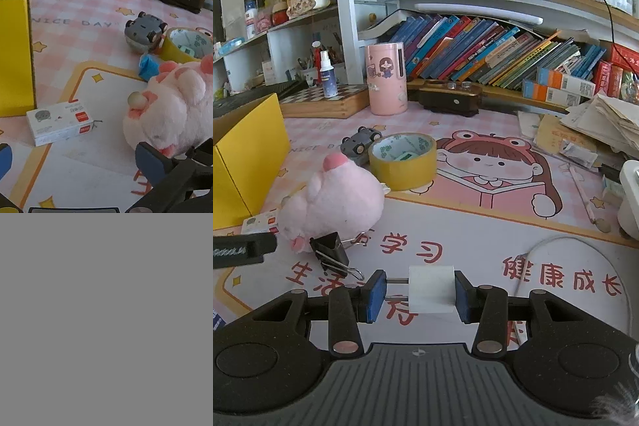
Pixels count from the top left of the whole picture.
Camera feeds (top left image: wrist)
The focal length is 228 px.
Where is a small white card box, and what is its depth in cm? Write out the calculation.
Location: (60, 126)
Edge pixels: (30, 130), (88, 114)
Apparent span = √((88 - 30)² + (130 - 114)²) = 60 px
Physical span ≈ 5.4 cm
Distance = focal length · physical span / apparent span = 228 · 5.4 / 60 = 20.5 cm
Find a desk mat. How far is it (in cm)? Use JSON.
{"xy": [92, 174], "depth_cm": 18.0}
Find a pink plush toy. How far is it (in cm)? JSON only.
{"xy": [181, 106], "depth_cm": 15.9}
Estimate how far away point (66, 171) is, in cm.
18.1
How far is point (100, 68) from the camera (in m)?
0.280
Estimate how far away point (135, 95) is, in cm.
17.9
